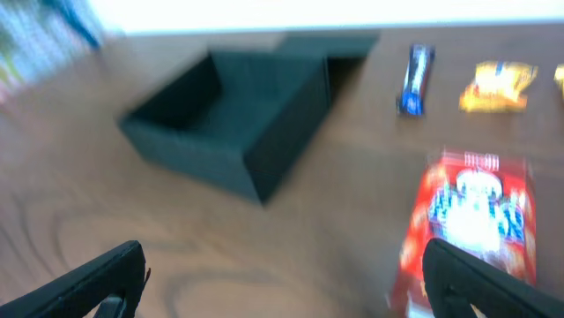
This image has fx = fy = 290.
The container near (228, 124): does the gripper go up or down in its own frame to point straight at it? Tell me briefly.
Shift down.
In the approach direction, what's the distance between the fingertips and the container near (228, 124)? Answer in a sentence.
The axial distance from the jaws to the container near (228, 124) is 13.1 in.
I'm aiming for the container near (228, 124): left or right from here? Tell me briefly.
The container near (228, 124) lies to the gripper's left.
